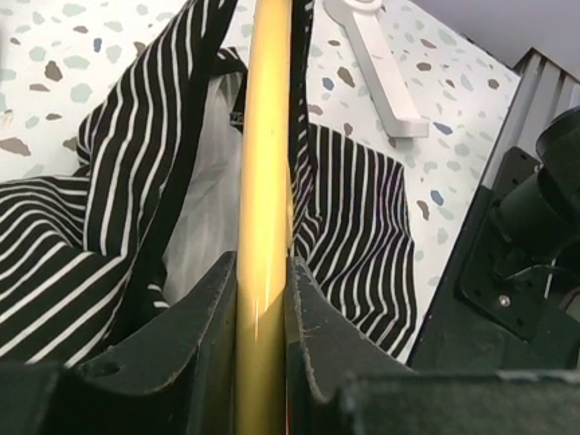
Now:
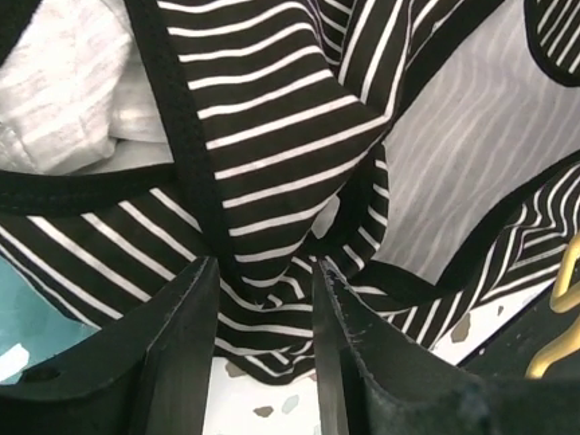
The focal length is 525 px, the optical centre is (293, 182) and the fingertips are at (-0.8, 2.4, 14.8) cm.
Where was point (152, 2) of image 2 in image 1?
out of view
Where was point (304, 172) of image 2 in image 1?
[69, 321]
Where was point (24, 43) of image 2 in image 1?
out of view
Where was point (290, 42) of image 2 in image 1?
[32, 235]
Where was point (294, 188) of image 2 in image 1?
[65, 337]
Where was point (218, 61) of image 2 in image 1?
out of view
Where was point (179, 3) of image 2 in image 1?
out of view
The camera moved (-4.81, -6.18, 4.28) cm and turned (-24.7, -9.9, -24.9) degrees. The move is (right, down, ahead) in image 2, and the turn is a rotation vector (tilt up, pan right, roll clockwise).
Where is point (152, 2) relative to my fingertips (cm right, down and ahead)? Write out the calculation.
In image 1: out of view, so can't triangulate
Depth ≈ 15.7 cm
Right of the camera = (x - centre x) · depth / focal length = (152 - 293) · 15.7 / 525 = -4.2 cm
Down from the camera = (y - centre y) · depth / focal length = (2 - 182) · 15.7 / 525 = -5.4 cm
From the fingertips = (right, down, depth) - fingertips = (-4.2, -5.4, 15.7) - (-0.8, 2.4, 14.8) = (-3.4, -7.8, 0.9) cm
Is that point where the fingertips would close? no
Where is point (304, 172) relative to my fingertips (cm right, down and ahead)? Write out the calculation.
In image 1: (69, 321)
Lens distortion: small
Without the rotation = (69, 321) rotated by (24.7, 9.9, 24.9) degrees = (178, 12)
Parallax in y = 12 - 172 = -160 px
Pixels from centre = 12 - 182 = -170 px
Depth = (focal length · move down - pixels from centre · move ahead) / parallax = (525 · (-6.18) - (-170) · 4.28) / (-160) = (-3244.5 - (-727.6)) / (-160) = -2516.9 / (-160) = 15.7 cm
Right of the camera = (x - centre x) · depth / focal length = (304 - 293) · 15.7 / 525 = 0.3 cm
Down from the camera = (y - centre y) · depth / focal length = (172 - 182) · 15.7 / 525 = -0.3 cm
From the fingertips = (right, down, depth) - fingertips = (0.3, -0.3, 15.7) - (-0.8, 2.4, 14.8) = (1.1, -2.7, 0.9) cm
Is that point where the fingertips would close? no
